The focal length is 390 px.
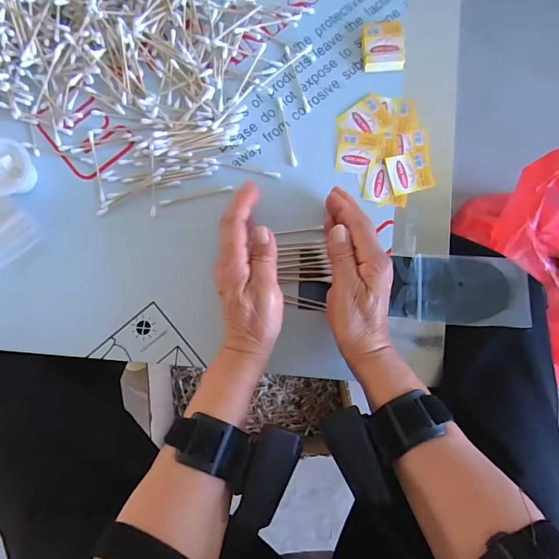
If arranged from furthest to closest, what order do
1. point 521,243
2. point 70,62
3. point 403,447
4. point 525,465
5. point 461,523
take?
point 521,243 → point 70,62 → point 525,465 → point 403,447 → point 461,523

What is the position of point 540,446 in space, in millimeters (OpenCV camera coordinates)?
(222, 142, 328)

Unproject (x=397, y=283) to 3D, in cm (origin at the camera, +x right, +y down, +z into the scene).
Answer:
(11.7, 0.4, 38.3)

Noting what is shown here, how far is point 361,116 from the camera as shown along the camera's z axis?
0.396 meters

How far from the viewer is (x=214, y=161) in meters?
0.386

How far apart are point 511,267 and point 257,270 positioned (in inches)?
9.52

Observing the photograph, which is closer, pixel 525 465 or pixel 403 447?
pixel 403 447

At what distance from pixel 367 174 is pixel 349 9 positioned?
180 millimetres

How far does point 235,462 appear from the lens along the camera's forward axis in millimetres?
285

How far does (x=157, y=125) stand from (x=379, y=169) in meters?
0.228

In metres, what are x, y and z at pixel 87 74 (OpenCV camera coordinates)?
(-0.192, -0.206, 0.386)

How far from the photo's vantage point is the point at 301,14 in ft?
1.325

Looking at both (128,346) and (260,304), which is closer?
(260,304)

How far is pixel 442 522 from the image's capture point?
0.256 meters

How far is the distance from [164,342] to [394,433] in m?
0.224

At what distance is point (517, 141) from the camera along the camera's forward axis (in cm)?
121.0

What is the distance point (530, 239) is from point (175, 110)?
0.552m

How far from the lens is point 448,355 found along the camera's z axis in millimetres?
375

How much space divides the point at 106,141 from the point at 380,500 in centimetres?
40.7

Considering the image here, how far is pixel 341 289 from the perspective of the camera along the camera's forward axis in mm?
308

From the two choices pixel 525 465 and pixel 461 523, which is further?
pixel 525 465

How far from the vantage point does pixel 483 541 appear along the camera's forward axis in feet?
0.779

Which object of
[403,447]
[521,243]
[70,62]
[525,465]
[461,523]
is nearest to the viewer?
[461,523]
